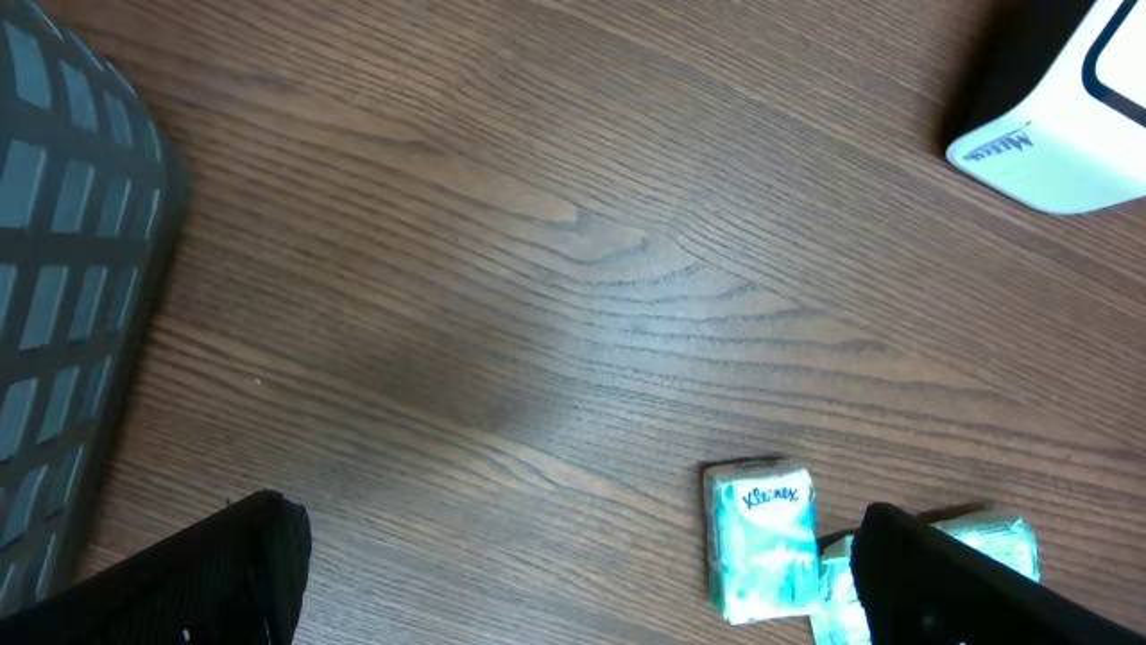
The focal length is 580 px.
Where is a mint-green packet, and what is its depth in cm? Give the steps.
Location: (758, 491)
Opposite edges: (709, 544), (816, 539)
Size in pixels = √((816 - 709)² + (544 - 539)²) = 107 px
Actual size ≈ 5.2 cm
Distance from the camera = focal length · actual size / size in pixels = 580 · 5.2 / 107 = 28.2 cm
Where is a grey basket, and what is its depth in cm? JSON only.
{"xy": [94, 196], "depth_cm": 18.5}
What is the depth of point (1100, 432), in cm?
34.4
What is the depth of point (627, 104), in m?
0.293
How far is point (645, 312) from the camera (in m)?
0.301
